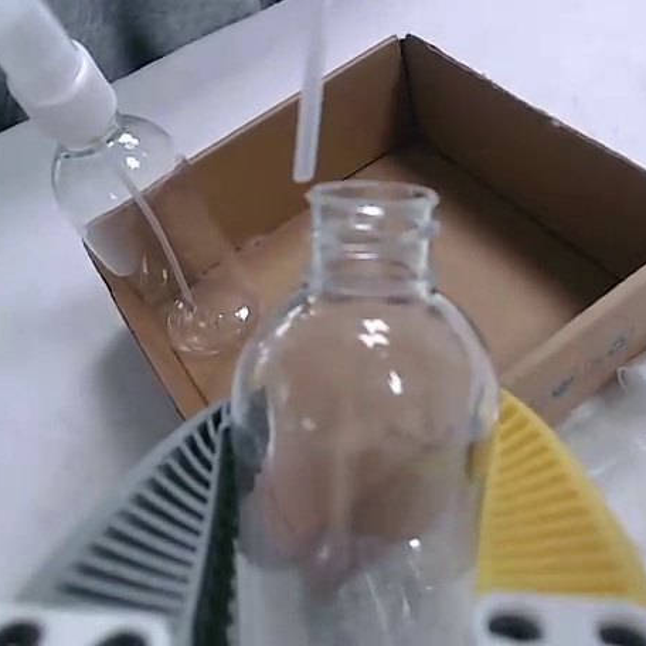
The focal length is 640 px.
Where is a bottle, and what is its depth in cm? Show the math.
Position in the image: (116, 165)
Edge pixels: (56, 192), (156, 125)
Apparent size = √((156 − 56)² + (192 − 125)²) = 120 px
True size ≈ 3.7 cm
Distance = focal length × true size ÷ apparent size = 640 × 3.7 ÷ 120 = 19.7 cm
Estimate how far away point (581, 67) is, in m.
0.346
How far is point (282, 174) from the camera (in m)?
0.280
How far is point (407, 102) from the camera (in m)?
0.295
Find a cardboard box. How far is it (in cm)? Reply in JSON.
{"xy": [574, 257], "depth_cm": 25.7}
